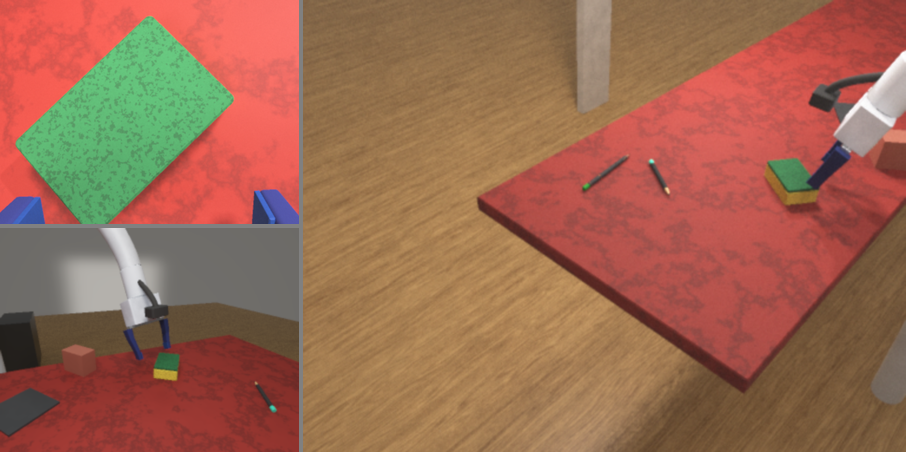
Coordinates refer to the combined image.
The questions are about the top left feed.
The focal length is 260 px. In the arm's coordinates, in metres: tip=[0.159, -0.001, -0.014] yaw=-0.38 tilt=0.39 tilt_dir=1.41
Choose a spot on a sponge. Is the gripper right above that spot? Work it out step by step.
Sponge: at (123, 124)
Where the gripper would land: (162, 194)
Gap right in the image: about -0.013 m
Gap up in the image: about 0.039 m
Image right, in the arm's axes = (cos(yaw), sin(yaw)) = (cos(-0.38), sin(-0.38)) = (0.929, -0.371)
Image up, in the arm's axes = (-sin(yaw), cos(yaw)) = (0.371, 0.929)
Move = gap right * image right + gap up * image up = -0.013 * (0.929, -0.371) + 0.039 * (0.371, 0.929) = (0.002, 0.041) m
New position = tip + move = (0.159, -0.001) + (0.002, 0.041) = (0.161, 0.040) m
Length of the move = sqrt(0.002^2 + 0.041^2) = 0.041 m
Lined up (within 0.02 m)? 0.041 >= 0.02, so no
